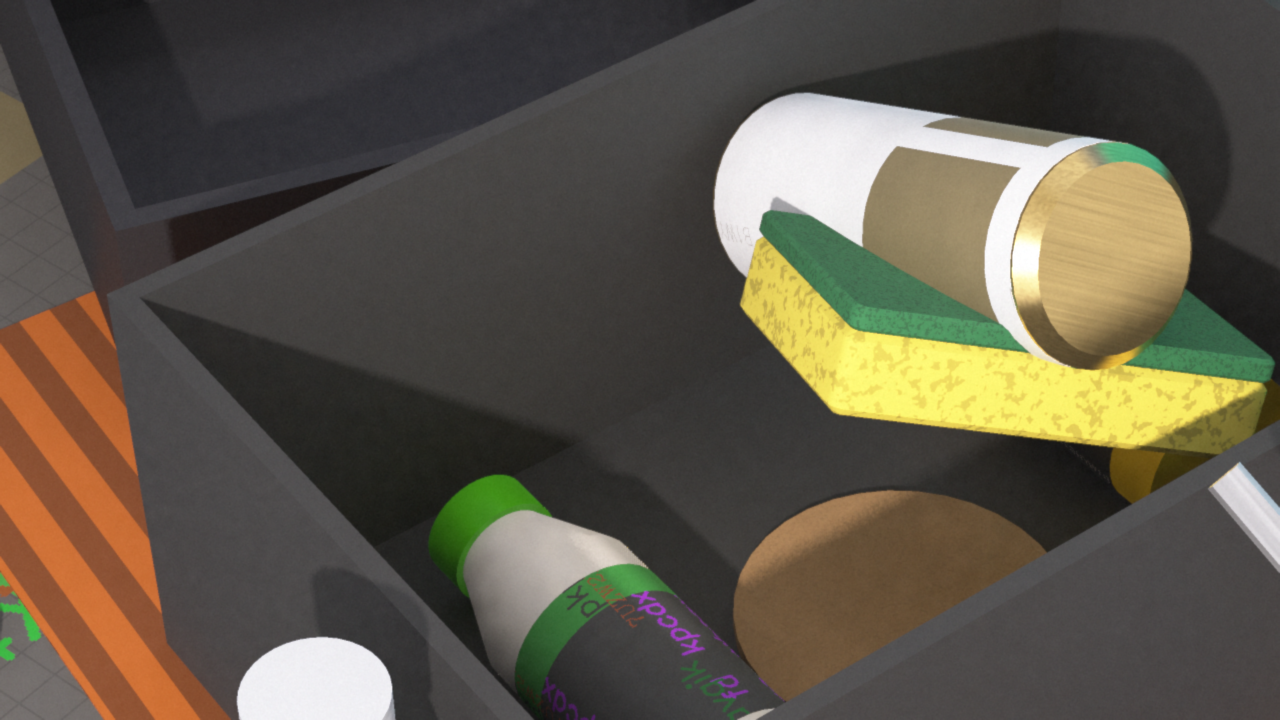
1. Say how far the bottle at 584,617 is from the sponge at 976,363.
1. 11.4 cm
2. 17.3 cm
1.
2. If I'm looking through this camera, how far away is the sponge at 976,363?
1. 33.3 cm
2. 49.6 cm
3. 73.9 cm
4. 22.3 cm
3.
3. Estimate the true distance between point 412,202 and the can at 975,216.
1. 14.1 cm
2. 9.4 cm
1.
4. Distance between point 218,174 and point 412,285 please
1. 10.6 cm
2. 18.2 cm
2.
